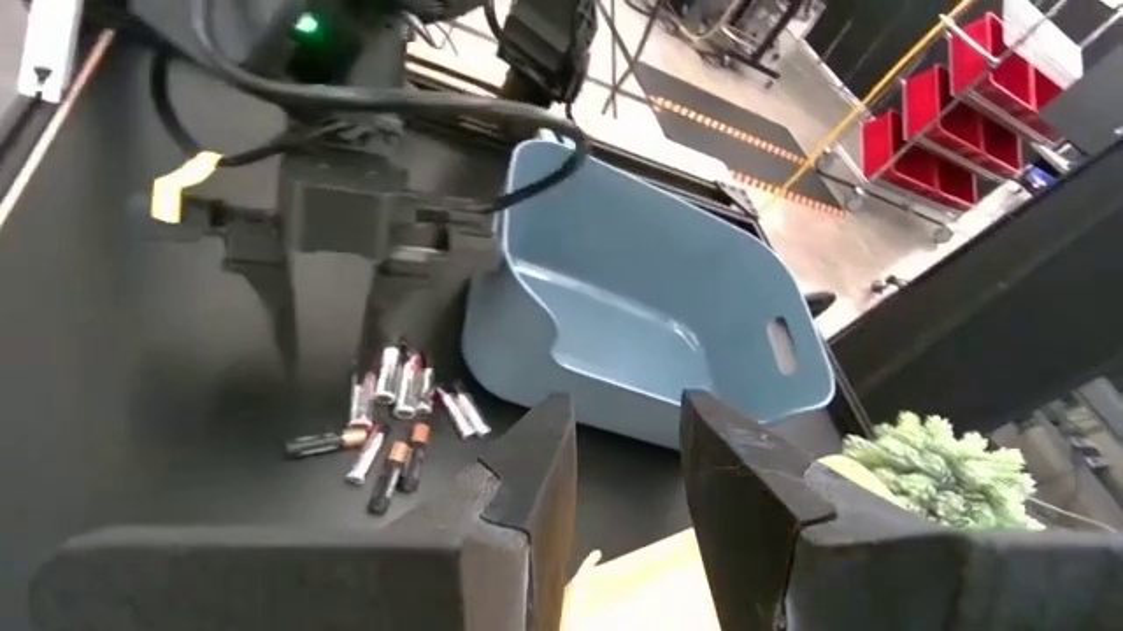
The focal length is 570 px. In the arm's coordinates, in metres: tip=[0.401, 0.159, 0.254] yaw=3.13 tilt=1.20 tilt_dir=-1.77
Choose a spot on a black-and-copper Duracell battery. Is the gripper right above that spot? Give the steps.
Black-and-copper Duracell battery: pixel (399, 453)
Going straight down, the gripper lands: below the image
Error right in the image ≈ -0.009 m
Error up in the image ≈ 0.126 m
Image right, in the arm's axes = (cos(yaw), sin(yaw)) = (cos(3.13), sin(3.13)) = (-1.000, 0.012)
Image up, in the arm's axes = (-sin(yaw), cos(yaw)) = (-0.012, -1.000)
Move = error right * image right + error up * image up = -0.009 * (-1.000, 0.012) + 0.126 * (-0.012, -1.000) = (0.007, -0.126) m
Goal = tip + move = (0.401, 0.159) + (0.007, -0.126) = (0.408, 0.033) m
Length of the move = sqrt(0.007^2 + (-0.126)^2) = 0.126 m
Lined up (within 0.02 m)? 0.126 >= 0.02, so no
